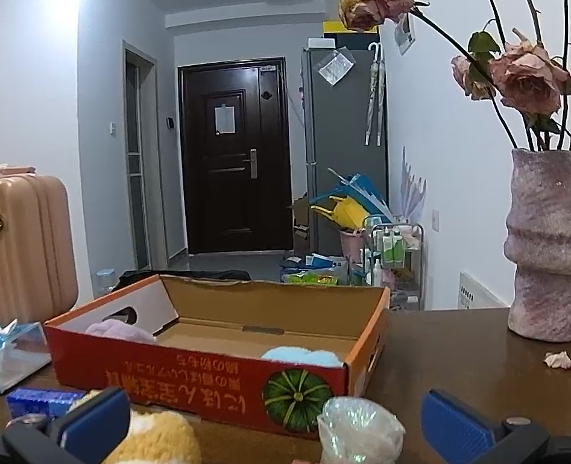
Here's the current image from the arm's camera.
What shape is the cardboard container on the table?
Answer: Rectangular, with low sides
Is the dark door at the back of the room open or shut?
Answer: Shut
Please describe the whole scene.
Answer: A brown table in a home holds an open red cardboard box with a few soft items in it, along with a fuzzy yellow item, a crumpled clear plastic item and a textured vase of pink flowers. Behind it, a room with pale walls leads to a dark door, with a tall grey cabinet or fridge and a cluttered cart beside it. Two blue gripper fingers show at the bottom of the view.
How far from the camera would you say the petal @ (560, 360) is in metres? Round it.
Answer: 0.4 m
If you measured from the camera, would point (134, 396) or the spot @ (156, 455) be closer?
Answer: the spot @ (156, 455)
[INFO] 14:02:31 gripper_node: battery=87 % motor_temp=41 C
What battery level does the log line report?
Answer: The log line reports a battery level of 87 %.
